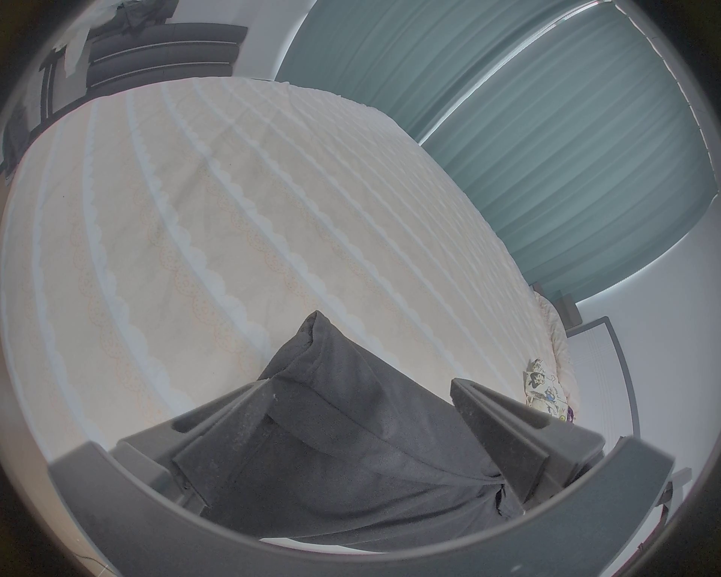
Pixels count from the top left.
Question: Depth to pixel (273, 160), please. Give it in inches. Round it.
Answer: Looks like 9 in.

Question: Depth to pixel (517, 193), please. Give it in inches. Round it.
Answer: Looks like 40 in.

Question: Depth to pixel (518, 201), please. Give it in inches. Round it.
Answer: Looks like 41 in.

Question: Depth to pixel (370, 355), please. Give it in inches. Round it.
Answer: Looks like 8 in.

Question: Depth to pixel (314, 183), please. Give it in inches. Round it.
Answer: Looks like 10 in.

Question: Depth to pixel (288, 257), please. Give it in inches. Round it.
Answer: Looks like 8 in.

